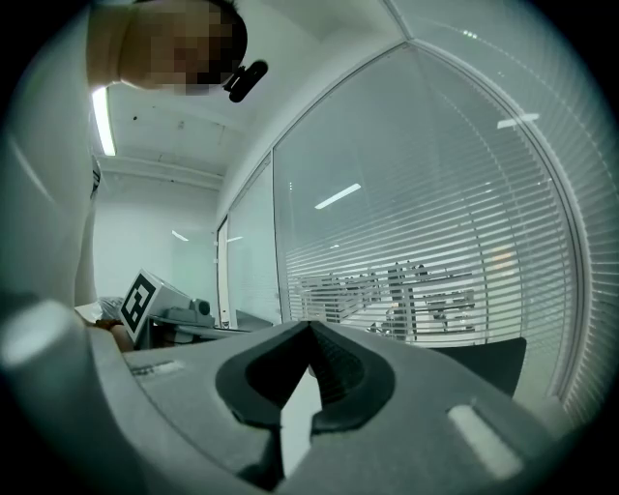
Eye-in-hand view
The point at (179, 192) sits 2235 millimetres from the camera.
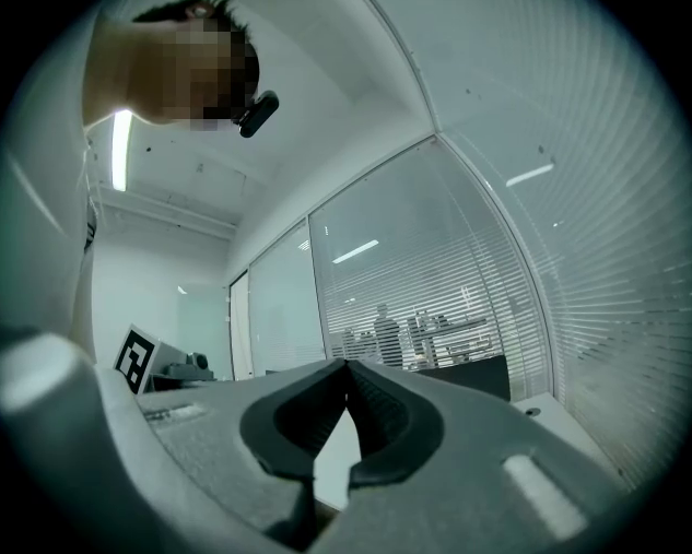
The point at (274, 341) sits 1453 millimetres from the camera.
